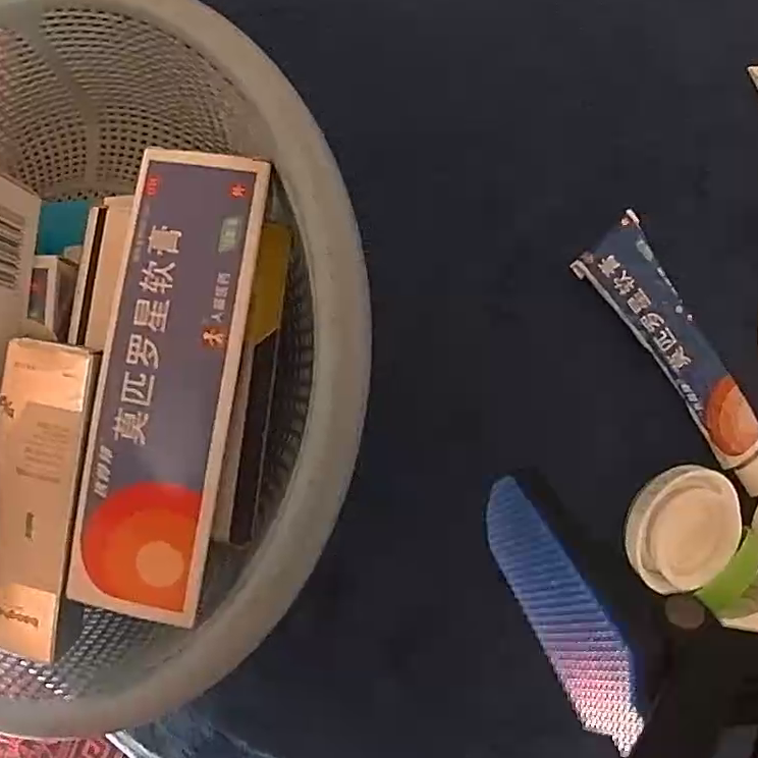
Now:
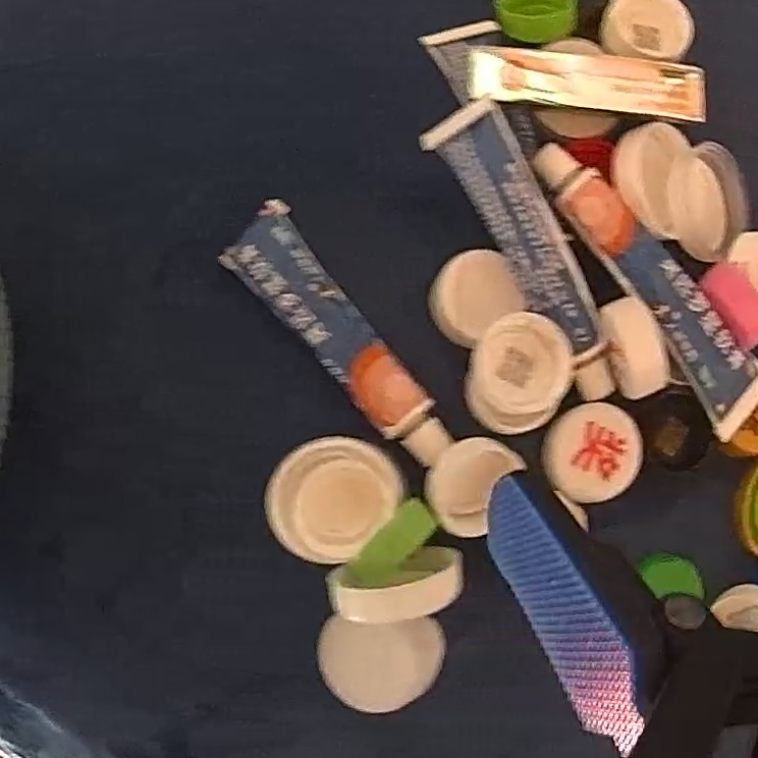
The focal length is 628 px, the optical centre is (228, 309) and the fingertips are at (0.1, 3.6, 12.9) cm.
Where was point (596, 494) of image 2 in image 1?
out of view
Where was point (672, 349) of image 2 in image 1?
out of view
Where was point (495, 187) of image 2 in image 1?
out of view
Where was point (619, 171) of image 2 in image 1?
out of view
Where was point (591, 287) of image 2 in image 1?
out of view
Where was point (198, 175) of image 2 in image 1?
[536, 171]
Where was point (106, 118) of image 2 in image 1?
[419, 89]
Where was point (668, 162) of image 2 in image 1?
out of view
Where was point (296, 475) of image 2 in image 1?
[660, 503]
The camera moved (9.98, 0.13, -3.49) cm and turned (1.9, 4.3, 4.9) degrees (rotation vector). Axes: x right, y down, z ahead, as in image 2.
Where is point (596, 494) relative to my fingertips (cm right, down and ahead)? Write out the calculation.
Same point in image 1: out of view, so can't triangulate
Depth ≈ 16.3 cm
Right of the camera ≈ 11.3 cm
Down from the camera ≈ 5.7 cm
From the fingertips = (right, down, depth) - fingertips = (11.3, 5.7, 16.3) - (0.1, 3.6, 12.9) = (11.2, 2.1, 3.4) cm
Between the fingers? no
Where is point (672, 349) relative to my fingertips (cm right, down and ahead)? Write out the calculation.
Same point in image 1: out of view, so can't triangulate
Depth ≈ 15.9 cm
Right of the camera ≈ 13.8 cm
Down from the camera ≈ 1.3 cm
From the fingertips = (right, down, depth) - fingertips = (13.8, 1.3, 15.9) - (0.1, 3.6, 12.9) = (13.7, -2.3, 3.0) cm
Between the fingers? no
